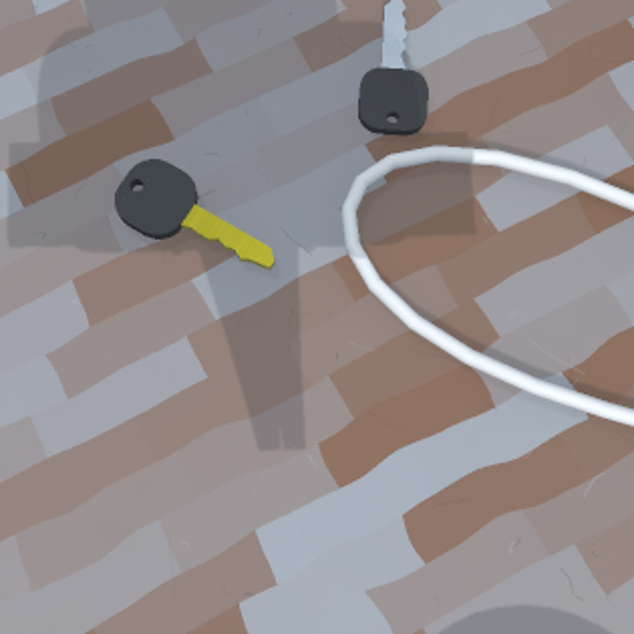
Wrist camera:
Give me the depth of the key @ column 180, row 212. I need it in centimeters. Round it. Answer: Approx. 24 cm
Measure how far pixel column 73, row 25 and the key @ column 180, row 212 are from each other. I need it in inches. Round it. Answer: Approx. 3 in
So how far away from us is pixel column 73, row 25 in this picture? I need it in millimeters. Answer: Approx. 265 mm
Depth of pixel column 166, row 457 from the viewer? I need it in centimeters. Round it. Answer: Approx. 23 cm
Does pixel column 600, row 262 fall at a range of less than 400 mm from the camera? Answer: Yes
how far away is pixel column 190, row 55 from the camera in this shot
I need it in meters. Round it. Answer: Approx. 0.26 m
